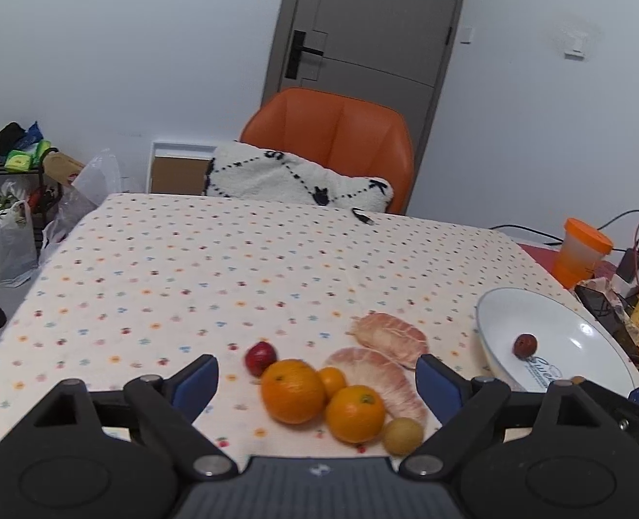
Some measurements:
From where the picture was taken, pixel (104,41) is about 48.0 in away.
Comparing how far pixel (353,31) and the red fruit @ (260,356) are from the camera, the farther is pixel (353,31).
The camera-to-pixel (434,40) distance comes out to 60.9 in.
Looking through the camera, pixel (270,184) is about 34.1 in away.
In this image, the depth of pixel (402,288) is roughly 15.8 in.
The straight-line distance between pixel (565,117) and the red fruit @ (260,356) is 49.7 in.
